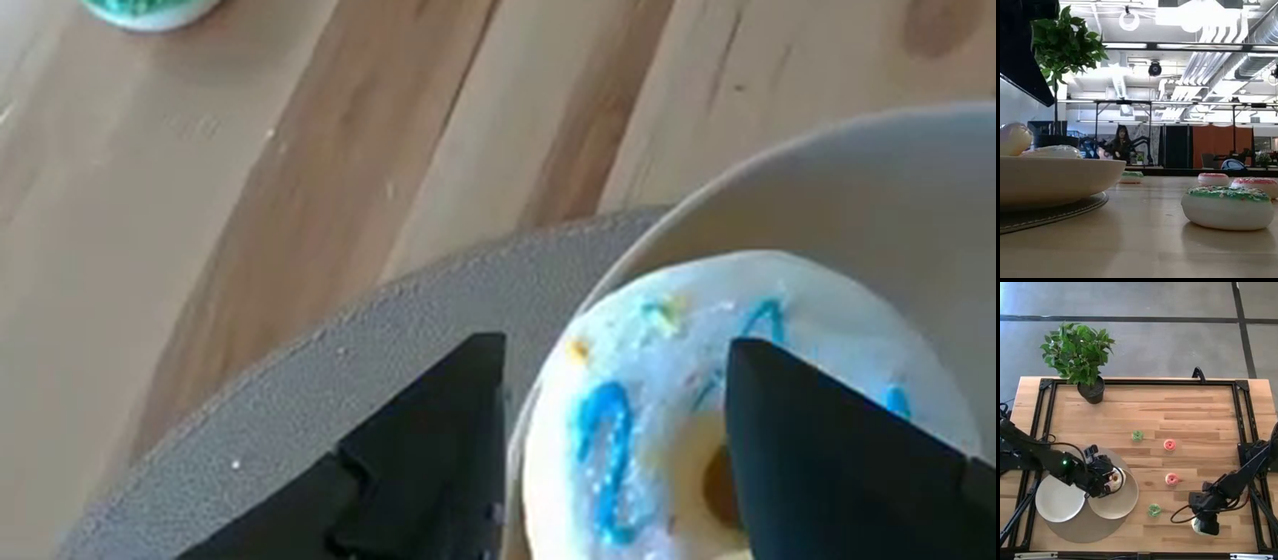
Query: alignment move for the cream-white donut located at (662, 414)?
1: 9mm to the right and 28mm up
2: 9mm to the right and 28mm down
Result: 2
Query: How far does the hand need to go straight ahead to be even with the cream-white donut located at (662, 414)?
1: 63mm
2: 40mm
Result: 2
